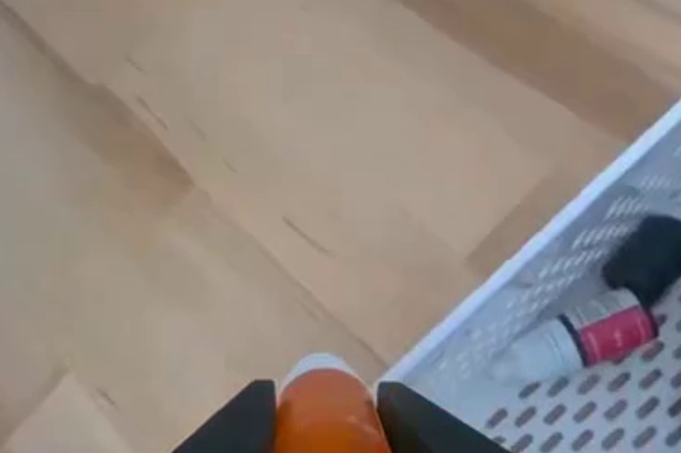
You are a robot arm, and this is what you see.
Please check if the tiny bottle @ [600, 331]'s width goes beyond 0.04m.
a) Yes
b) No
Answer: b
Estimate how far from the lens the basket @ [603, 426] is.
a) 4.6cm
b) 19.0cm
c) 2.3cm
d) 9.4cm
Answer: b
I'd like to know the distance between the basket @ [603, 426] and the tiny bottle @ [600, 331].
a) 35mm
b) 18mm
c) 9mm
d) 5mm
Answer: a
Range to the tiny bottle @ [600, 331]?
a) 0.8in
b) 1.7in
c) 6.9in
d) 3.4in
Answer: c
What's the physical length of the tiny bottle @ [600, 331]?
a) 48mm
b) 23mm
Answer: a
